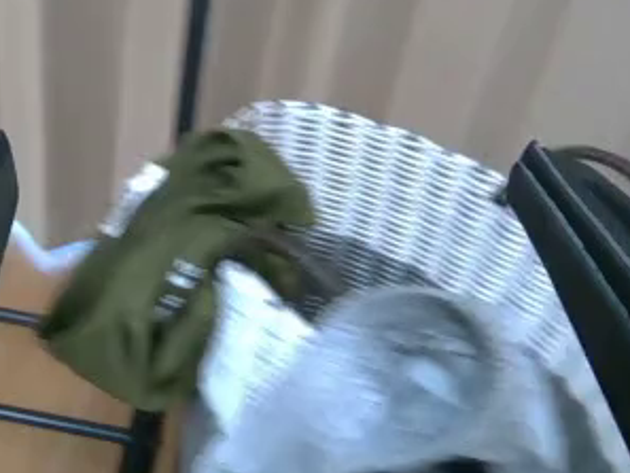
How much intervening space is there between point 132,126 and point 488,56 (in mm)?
478

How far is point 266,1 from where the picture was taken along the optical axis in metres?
0.812

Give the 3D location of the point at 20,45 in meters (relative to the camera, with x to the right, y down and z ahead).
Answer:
(-0.385, -0.250, 0.842)

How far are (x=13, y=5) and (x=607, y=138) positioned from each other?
2.683ft

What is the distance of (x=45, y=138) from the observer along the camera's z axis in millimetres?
923

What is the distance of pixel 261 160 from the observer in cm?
55.0

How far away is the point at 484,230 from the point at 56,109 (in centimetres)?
58.9

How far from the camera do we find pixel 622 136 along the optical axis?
0.982 metres

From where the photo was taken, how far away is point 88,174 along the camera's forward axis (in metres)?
0.970

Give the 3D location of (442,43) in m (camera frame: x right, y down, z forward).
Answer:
(0.156, -0.242, 0.871)

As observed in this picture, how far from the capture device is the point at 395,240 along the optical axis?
2.371ft

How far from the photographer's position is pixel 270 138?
0.731m

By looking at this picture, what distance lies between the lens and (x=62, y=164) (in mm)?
958

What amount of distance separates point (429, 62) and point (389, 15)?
0.280 ft

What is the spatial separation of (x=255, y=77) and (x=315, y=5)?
0.119 meters

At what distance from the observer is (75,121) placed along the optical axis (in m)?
0.913

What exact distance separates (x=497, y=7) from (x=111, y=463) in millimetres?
703

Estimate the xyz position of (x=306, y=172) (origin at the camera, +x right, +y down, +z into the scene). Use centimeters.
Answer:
(-1.1, -6.9, 73.5)
